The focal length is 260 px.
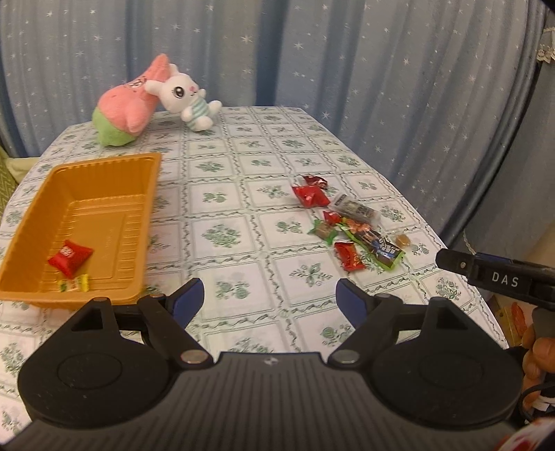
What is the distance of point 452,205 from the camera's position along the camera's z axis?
3.520 ft

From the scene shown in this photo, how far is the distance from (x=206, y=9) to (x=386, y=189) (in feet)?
2.507

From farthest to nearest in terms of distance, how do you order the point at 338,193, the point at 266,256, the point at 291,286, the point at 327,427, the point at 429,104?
the point at 429,104 > the point at 338,193 > the point at 266,256 > the point at 291,286 > the point at 327,427

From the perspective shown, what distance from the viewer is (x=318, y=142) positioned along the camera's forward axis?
60.7 cm

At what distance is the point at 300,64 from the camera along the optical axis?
0.750 metres

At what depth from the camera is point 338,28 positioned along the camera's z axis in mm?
673

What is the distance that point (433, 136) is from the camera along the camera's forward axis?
3.175 feet

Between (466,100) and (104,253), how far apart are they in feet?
4.317

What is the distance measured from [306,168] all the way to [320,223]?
0.552 ft

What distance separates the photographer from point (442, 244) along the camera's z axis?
38.8cm

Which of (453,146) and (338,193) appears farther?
(453,146)

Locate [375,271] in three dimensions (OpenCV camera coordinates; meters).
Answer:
(0.147, 0.072, 0.335)

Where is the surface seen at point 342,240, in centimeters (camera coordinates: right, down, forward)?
(10.6, 3.1, 37.4)

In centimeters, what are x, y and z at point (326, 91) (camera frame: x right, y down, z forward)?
(20.0, -46.1, 83.5)

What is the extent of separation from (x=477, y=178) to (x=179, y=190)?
1.274 meters

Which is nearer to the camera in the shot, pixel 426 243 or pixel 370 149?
pixel 426 243

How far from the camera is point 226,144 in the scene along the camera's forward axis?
1.791 ft

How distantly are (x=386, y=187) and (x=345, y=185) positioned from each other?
3.83 inches

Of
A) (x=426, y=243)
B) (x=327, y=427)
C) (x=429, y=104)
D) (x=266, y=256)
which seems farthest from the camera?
(x=429, y=104)

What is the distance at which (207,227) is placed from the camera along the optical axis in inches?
14.28

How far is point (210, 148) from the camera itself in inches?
20.73

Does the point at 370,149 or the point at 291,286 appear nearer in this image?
the point at 291,286

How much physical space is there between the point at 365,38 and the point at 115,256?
0.929m
